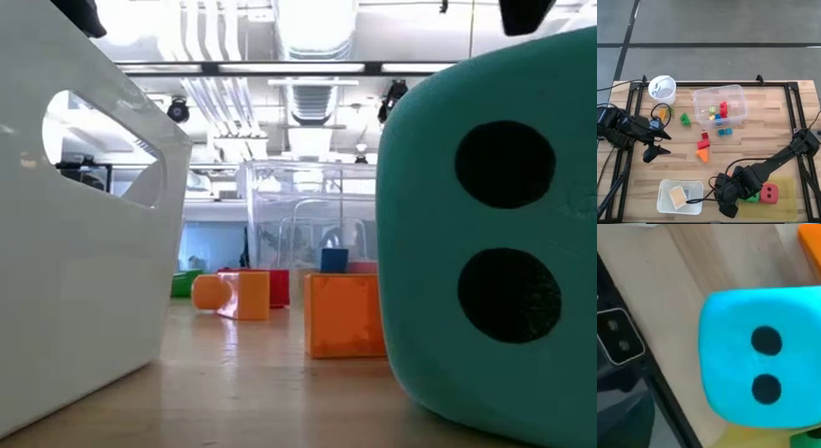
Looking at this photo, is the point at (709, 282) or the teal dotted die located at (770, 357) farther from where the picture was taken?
The point at (709, 282).
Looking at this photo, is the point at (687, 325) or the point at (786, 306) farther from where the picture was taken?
The point at (687, 325).
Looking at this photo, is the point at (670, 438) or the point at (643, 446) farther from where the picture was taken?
The point at (670, 438).
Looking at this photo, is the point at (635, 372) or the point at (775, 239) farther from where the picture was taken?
The point at (635, 372).
